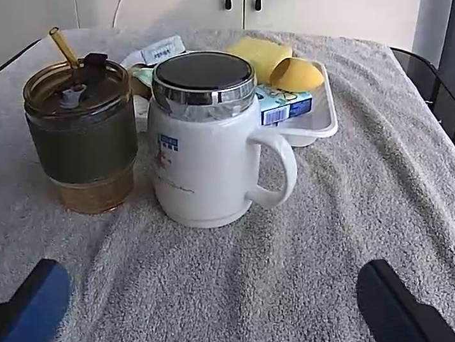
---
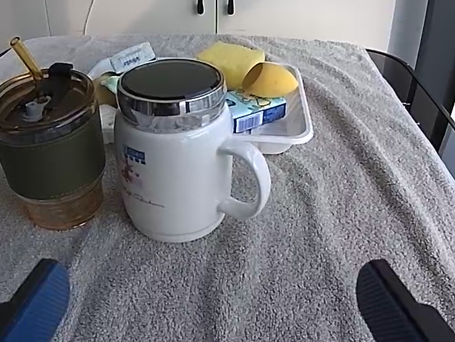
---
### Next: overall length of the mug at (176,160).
Roughly 137 millimeters at its longest.

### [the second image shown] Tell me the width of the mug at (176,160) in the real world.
My estimate is 90 millimeters.

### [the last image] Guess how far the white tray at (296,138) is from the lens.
The white tray at (296,138) sits about 359 millimeters away.

